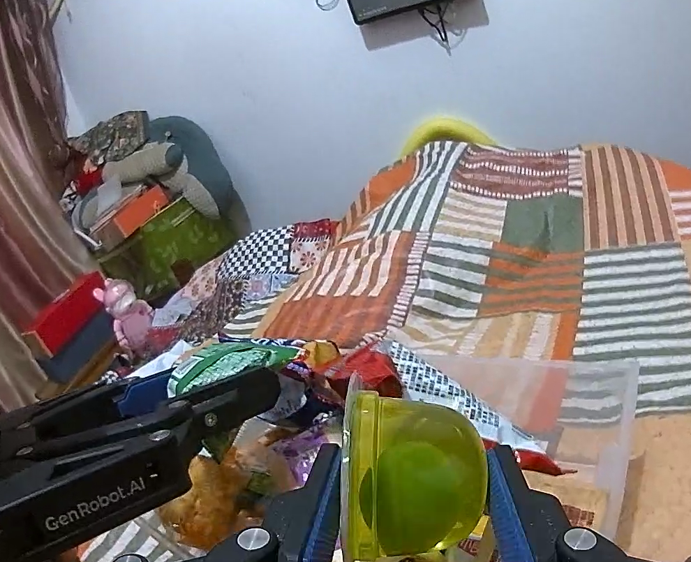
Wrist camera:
In this image, the depth of the spot at [116, 179] is roughly 160.3 cm.
The yellow-green jelly cup at [417, 477] has a depth from the camera of 9.9 cm.
From the viewpoint of this photo, the spot at [367, 311] is 48.5 cm away.
As for the spot at [348, 151] and the spot at [588, 74], the farther away is the spot at [348, 151].
